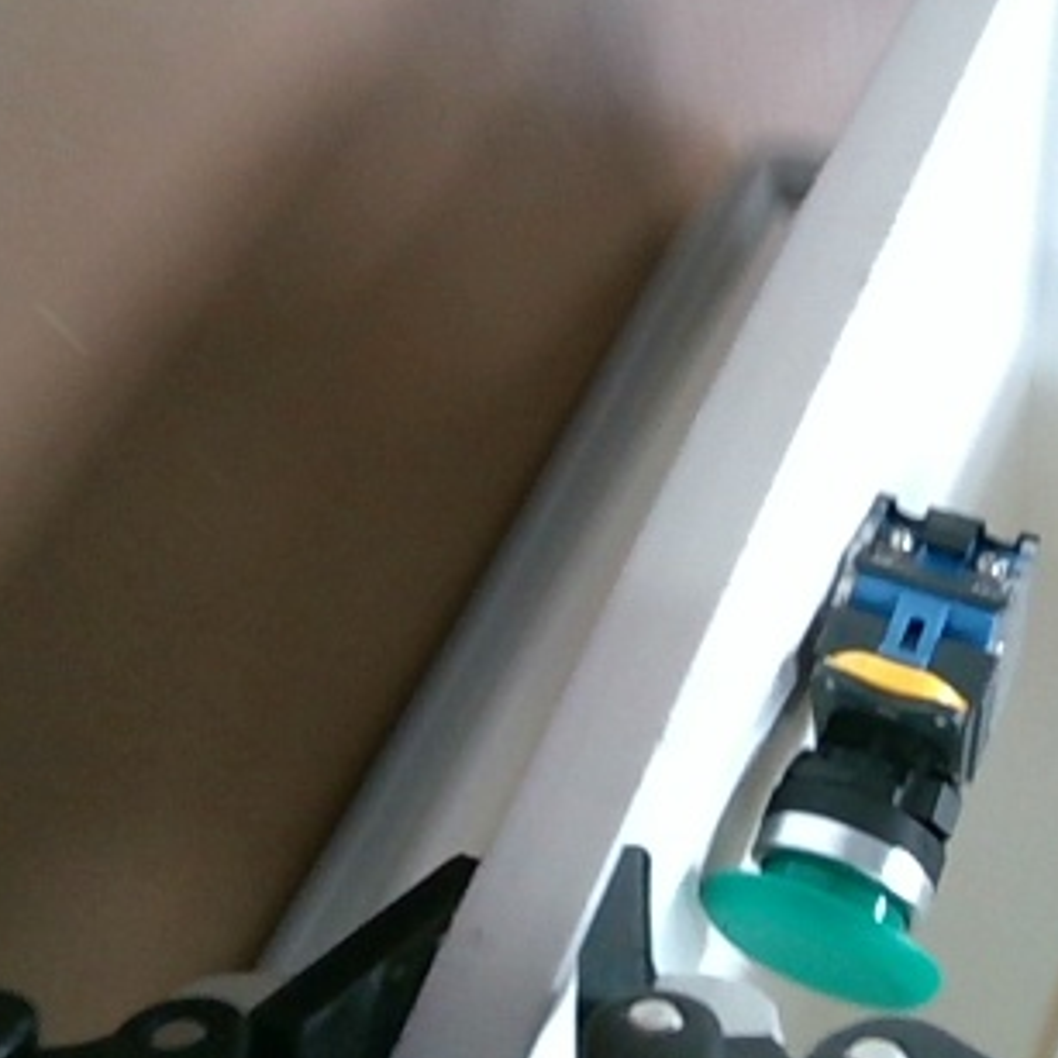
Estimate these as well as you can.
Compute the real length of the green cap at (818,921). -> Best guess, 4 cm.
